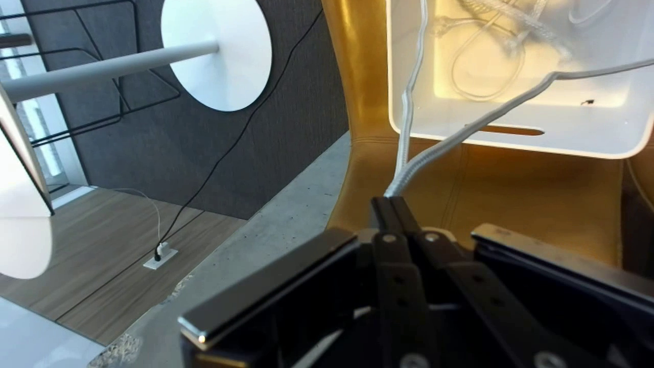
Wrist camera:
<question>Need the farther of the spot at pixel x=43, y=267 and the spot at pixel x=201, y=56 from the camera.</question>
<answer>The spot at pixel x=201, y=56</answer>
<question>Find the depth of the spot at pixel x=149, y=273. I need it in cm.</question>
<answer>165 centimeters</answer>
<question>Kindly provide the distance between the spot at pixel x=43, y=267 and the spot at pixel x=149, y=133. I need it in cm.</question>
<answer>129 centimeters</answer>
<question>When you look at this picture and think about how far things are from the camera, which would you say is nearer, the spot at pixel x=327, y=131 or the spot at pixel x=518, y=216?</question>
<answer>The spot at pixel x=518, y=216</answer>
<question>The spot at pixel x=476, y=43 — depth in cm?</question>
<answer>58 centimeters</answer>
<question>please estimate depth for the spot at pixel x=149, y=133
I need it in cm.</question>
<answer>200 centimeters</answer>
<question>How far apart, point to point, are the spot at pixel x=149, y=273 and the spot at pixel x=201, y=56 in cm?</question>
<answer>98 centimeters</answer>
